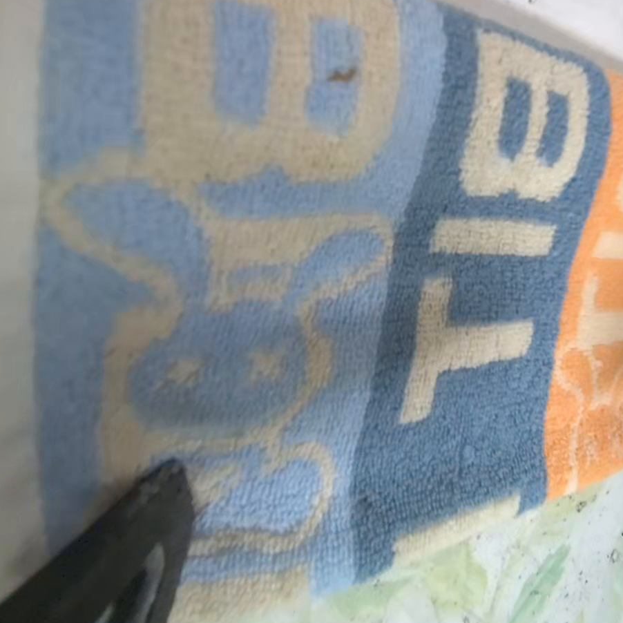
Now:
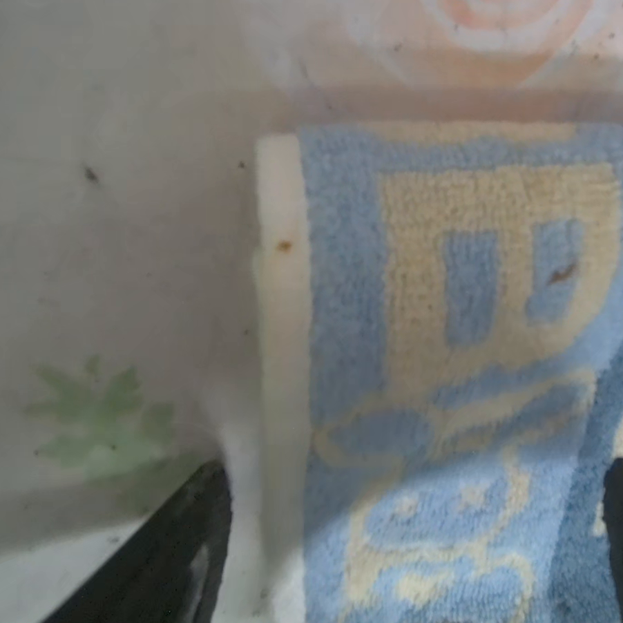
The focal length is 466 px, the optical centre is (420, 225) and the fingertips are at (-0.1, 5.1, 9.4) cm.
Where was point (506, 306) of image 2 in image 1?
[282, 86]
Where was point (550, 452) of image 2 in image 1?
[352, 315]
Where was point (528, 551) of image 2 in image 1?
[330, 439]
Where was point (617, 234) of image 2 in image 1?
[397, 53]
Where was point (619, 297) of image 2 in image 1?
[405, 125]
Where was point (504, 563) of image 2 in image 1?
[301, 455]
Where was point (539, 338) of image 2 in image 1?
[324, 147]
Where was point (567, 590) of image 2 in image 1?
[370, 486]
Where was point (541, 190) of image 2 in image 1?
out of view
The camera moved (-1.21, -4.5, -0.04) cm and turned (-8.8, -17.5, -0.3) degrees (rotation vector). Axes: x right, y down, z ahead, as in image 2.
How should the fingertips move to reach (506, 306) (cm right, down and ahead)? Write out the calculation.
Same point in image 1: (282, 86)
Lens distortion: small
Without the rotation = (282, 86) rotated by (8.8, 17.5, 0.3) degrees = (426, 11)
Shift in y = 11 − 306 = -295 px
Pixels from centre = 11 − 225 = -214 px
Depth = (focal length × move down − pixels from centre × move ahead) / shift = (466 × (-4.5) − (-214) × (-0.04)) / (-295) = (-2097 − 8.56) / (-295) = -2105.56 / (-295) = 7.1 cm
Right of the camera = (x − centre x) × depth / focal length = (506 − 420) × 7.1 / 466 = 1.3 cm
Down from the camera = (y − centre y) × depth / focal length = (306 − 225) × 7.1 / 466 = 1.2 cm
Offset = (right, down, depth) − fingertips = (1.3, 1.2, 7.1) − (-0.1, 5.1, 9.4) = (1.4, -3.9, -2.3) cm
Would the fingertips close on that exact spot? no
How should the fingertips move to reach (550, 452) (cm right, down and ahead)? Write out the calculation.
Same point in image 1: (352, 315)
Lens distortion: small
Without the rotation = (352, 315) rotated by (8.8, 17.5, 0.3) degrees = (495, 242)
Shift in y = 242 − 452 = -210 px
Pixels from centre = 242 − 225 = 17 px
Depth = (focal length × move down − pixels from centre × move ahead) / shift = (466 × (-4.5) − 17 × (-0.04)) / (-210) = (-2097 − (-0.68)) / (-210) = -2096.32 / (-210) = 10.0 cm
Right of the camera ≈ 2.8 cm
Down from the camera ≈ 4.6 cm
Offset = (right, down, depth) − fingertips = (2.8, 4.6, 10.0) − (-0.1, 5.1, 9.4) = (2.9, -0.5, 0.6) cm
Would the fingertips close on that exact spot? maybe
